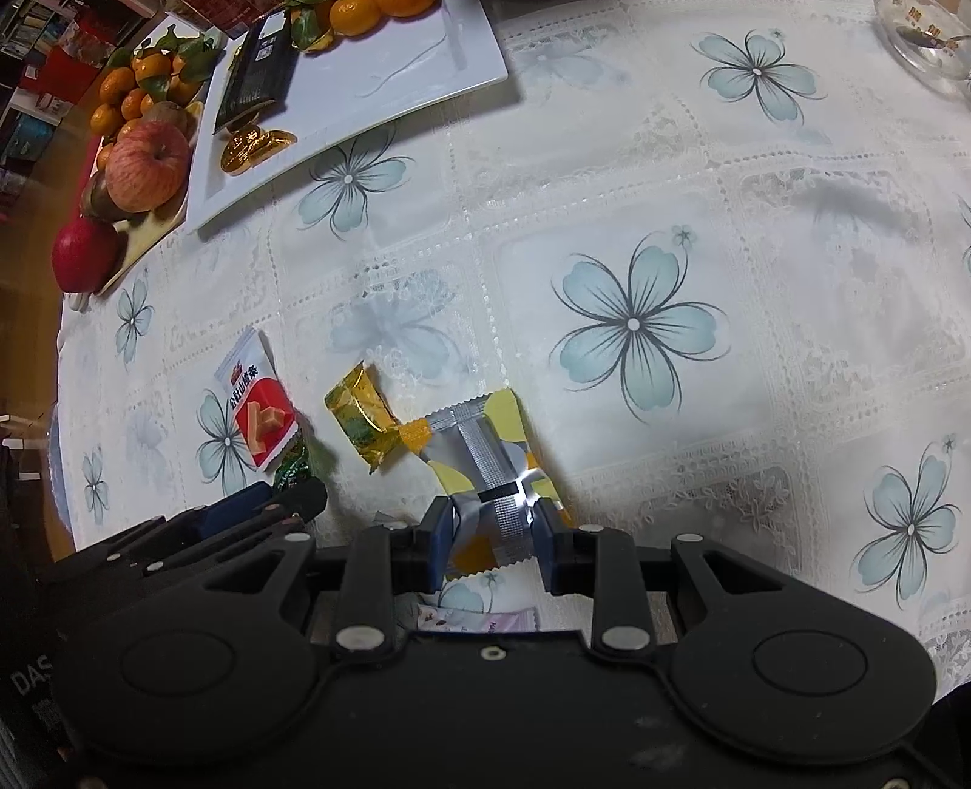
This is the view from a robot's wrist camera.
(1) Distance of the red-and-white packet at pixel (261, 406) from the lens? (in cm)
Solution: 23.3
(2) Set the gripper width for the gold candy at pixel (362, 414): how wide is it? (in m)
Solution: 0.024
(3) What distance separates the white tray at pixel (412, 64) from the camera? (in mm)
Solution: 230
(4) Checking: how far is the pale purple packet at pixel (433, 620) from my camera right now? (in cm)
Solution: 21.0
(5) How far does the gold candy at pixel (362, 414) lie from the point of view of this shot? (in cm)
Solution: 20.7
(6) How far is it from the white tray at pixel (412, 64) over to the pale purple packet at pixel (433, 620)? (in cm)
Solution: 33.0
